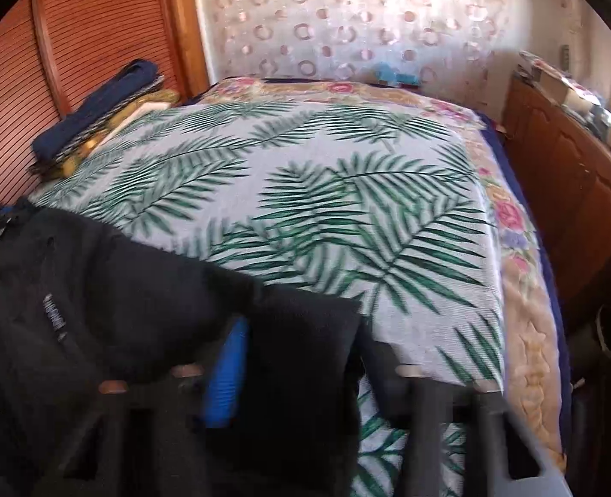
Give the depth of pixel (139, 371) relative to the camera.

roughly 10.7 cm

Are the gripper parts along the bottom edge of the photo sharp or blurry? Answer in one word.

Blurry

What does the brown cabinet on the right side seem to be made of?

It seems to be made of wood.

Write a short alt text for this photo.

A black garment lies on a bed with a green palm-leaf print cover, seen from a gripper's camera.

Checking: how far is the point at (130, 304) from my camera right now?

roughly 12.9 cm

